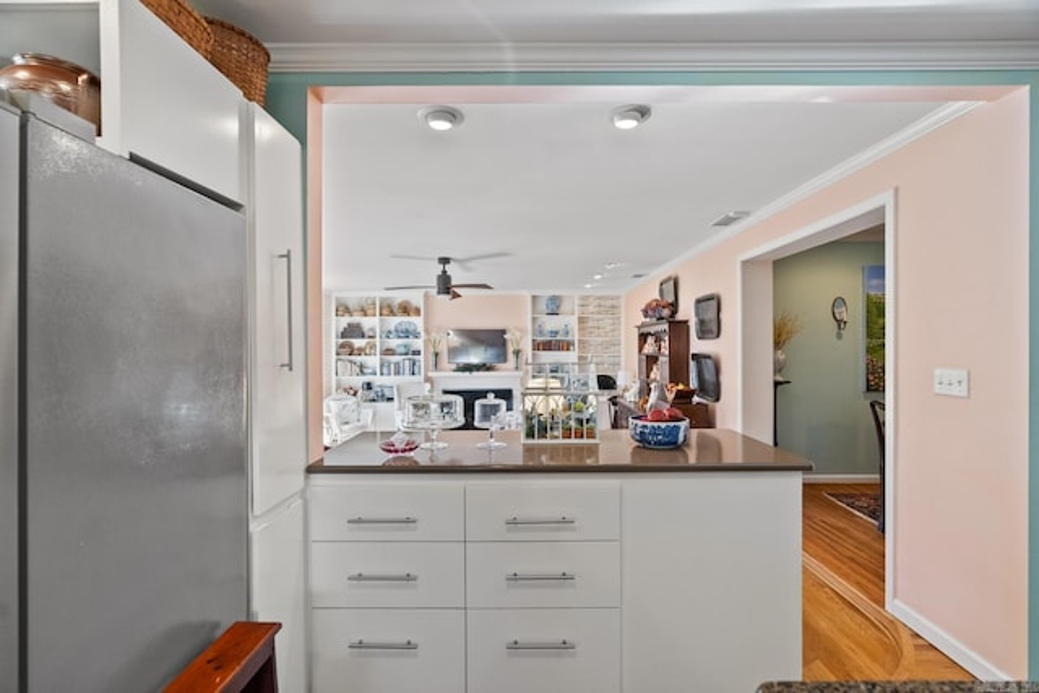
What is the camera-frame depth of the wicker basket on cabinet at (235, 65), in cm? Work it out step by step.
Opposite edges: (205, 18), (268, 81)
Actual span parallel to the image plane ~ 27.3 cm
Span in the image = sqrt((268 - 205)**2 + (81 - 18)**2) = 89 px
Focal length ~ 470 px
Depth = focal length * actual span / span in the image = 470 * 27.3 / 89 = 144.2 cm
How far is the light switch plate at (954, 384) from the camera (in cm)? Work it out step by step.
Opposite edges: (933, 383), (969, 383)
Actual span parallel to the image plane ~ 15.6 cm
Span in the image = 969 - 933 = 36 px
Depth = focal length * actual span / span in the image = 470 * 15.6 / 36 = 203.7 cm
